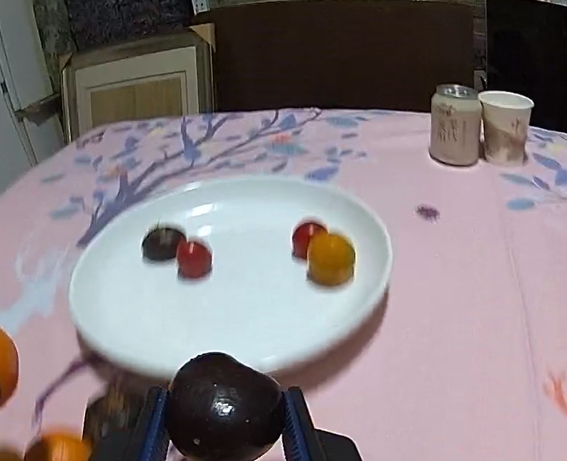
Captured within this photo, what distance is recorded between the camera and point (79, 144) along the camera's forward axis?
2.325 ft

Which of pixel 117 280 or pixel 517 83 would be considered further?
pixel 517 83

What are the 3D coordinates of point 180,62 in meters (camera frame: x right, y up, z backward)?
(-0.330, 0.576, -1.388)

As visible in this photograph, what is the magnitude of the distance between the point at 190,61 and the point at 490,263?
1278 mm

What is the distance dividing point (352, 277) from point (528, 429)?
0.173m

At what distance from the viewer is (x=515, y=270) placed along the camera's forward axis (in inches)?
13.62

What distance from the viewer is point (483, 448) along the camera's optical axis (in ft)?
0.711

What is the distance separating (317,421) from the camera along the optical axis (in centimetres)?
24.7

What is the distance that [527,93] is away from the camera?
43.54 inches

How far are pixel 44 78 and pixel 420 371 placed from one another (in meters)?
1.760

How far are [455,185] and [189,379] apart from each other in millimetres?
442

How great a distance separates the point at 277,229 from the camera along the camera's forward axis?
41.2 centimetres

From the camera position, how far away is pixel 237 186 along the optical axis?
0.448 m

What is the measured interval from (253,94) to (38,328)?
122.6 cm

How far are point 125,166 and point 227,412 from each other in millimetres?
555

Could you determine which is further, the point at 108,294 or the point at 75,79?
the point at 75,79

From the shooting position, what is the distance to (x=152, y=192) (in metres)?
0.517

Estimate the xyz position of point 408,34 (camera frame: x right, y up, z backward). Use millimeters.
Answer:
(392, 601, -1217)

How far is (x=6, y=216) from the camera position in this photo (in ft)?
1.660

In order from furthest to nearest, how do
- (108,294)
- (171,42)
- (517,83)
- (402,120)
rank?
(171,42) > (517,83) > (402,120) > (108,294)

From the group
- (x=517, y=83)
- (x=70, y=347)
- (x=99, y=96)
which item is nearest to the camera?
(x=70, y=347)

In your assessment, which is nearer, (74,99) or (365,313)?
(365,313)

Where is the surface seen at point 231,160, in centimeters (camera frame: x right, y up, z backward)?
(-6.8, 9.3, -57.7)
